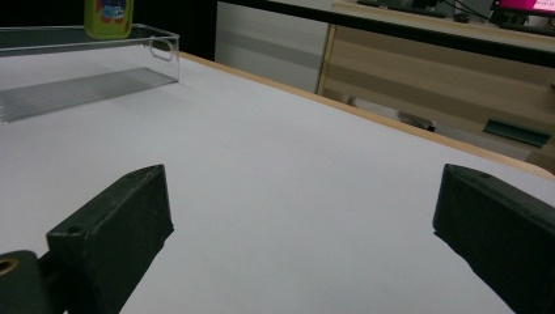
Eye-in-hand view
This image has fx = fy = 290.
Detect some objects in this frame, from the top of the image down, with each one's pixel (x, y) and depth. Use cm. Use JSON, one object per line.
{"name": "yellow-green bottle", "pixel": [104, 18], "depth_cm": 37.8}
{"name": "clear plastic bin", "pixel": [49, 68], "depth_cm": 33.2}

